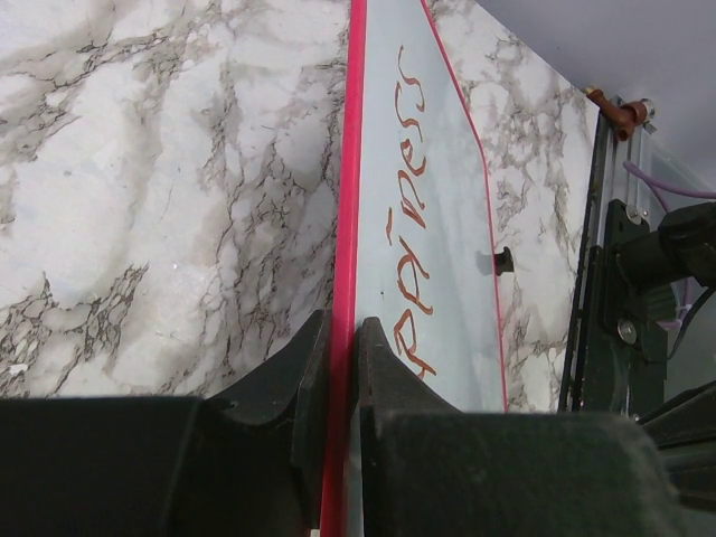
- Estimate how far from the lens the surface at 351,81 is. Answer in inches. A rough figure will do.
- 7 in
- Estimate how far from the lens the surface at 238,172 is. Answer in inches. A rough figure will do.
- 14 in
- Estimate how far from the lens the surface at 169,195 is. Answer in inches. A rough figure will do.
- 13 in
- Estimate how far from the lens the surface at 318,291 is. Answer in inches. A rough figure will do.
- 14 in
